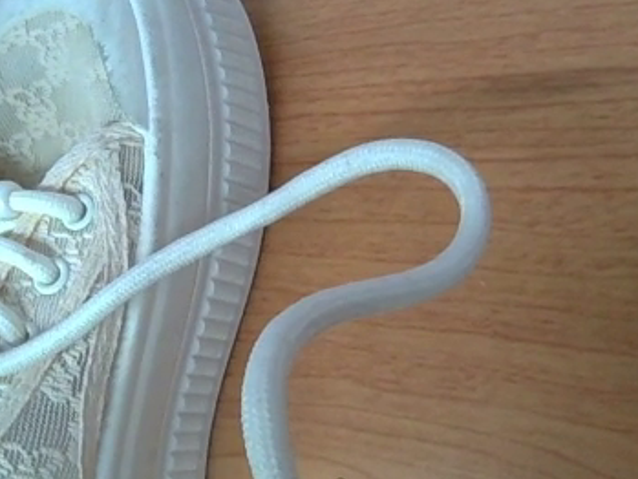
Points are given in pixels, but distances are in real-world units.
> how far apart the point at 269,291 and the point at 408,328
About 4.2 cm apart.
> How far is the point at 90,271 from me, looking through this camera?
It's 16.0 cm away.
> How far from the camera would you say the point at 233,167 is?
It's 18.5 cm away.
